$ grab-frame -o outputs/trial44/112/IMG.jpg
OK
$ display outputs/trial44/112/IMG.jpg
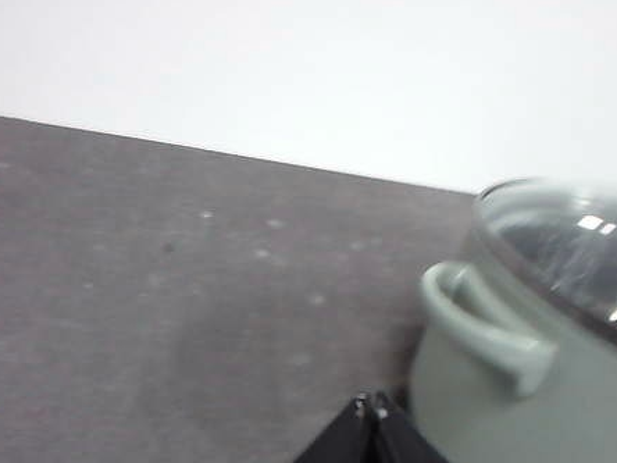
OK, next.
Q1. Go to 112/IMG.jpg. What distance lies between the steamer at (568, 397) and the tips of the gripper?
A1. Measured at the fingertips, my distance to the steamer at (568, 397) is 14.4 cm.

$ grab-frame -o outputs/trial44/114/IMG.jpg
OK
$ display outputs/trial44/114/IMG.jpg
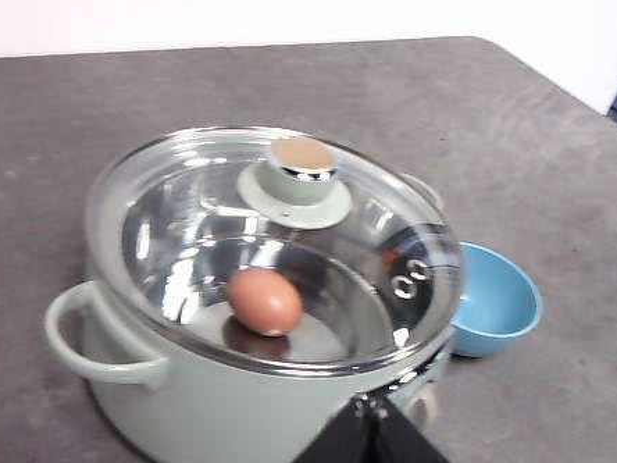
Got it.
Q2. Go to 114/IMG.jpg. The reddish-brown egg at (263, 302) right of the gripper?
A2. No

